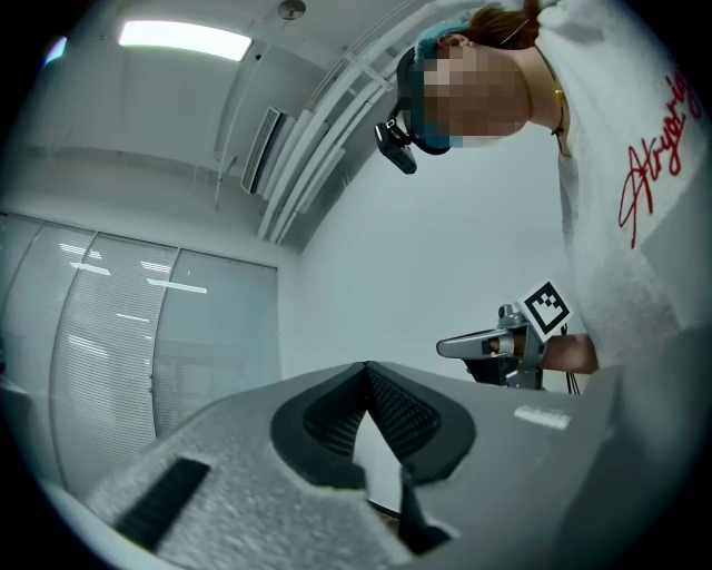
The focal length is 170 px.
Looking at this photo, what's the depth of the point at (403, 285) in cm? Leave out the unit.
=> 90.9
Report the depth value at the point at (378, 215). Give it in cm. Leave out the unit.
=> 116.4
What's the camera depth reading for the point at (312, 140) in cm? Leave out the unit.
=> 122.2
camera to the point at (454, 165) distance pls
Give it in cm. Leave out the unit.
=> 74.8
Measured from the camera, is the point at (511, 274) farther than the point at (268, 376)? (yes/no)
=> no
